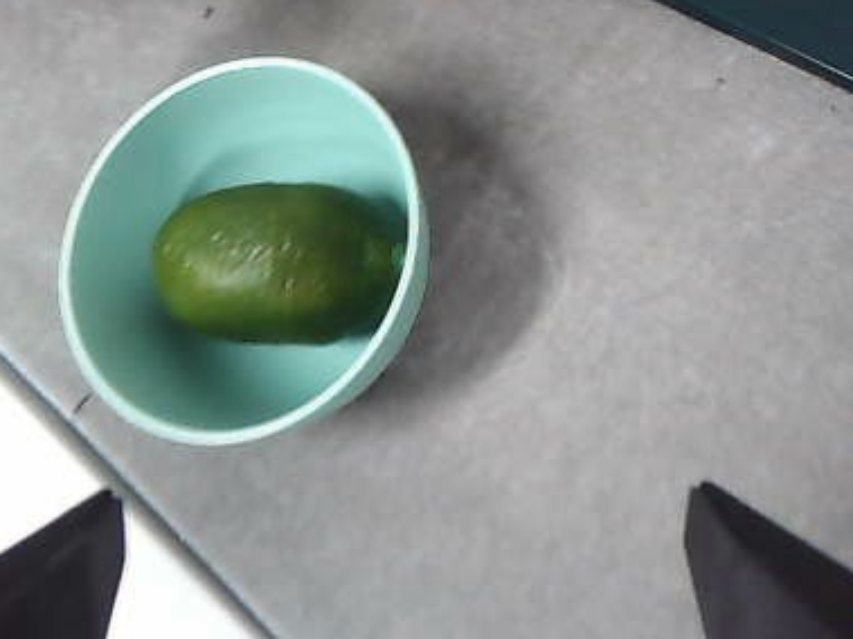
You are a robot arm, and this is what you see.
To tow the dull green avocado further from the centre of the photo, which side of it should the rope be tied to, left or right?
Left.
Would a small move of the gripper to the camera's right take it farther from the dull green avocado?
Yes.
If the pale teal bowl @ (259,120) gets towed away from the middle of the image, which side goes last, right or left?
Right.
